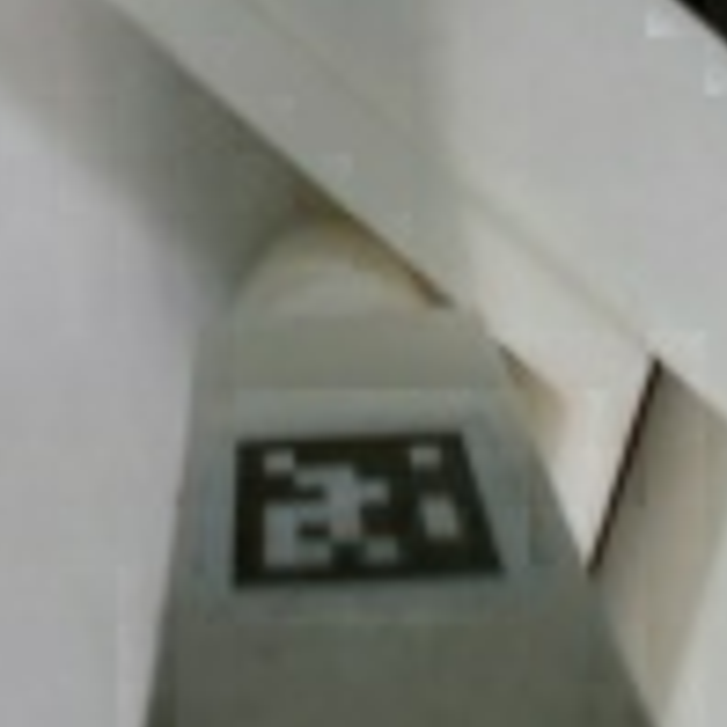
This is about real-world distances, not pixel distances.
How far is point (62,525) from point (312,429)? 0.075m
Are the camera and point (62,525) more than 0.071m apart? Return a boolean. True
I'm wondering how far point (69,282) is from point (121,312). 0.007m
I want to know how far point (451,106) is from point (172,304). 0.047m
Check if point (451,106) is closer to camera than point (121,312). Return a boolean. True
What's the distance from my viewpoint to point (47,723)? 0.160m
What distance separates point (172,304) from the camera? 0.154m
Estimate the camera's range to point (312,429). 0.092m
